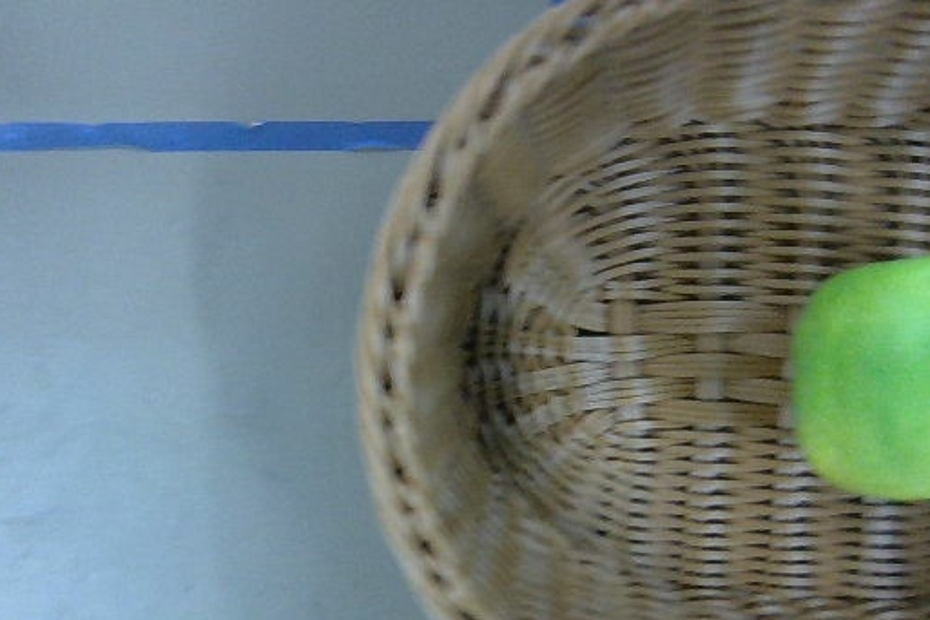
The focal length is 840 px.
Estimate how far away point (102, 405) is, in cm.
31.3
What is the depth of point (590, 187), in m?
0.28
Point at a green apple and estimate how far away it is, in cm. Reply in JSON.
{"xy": [863, 338], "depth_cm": 24.7}
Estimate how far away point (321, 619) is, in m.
0.33
